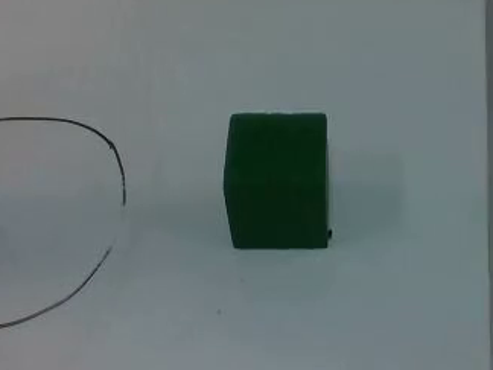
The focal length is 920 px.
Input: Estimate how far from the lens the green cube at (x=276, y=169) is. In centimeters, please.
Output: 43.3
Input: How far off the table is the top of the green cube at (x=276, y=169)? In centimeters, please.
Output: 5.8
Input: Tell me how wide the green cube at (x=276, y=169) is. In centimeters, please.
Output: 4.8
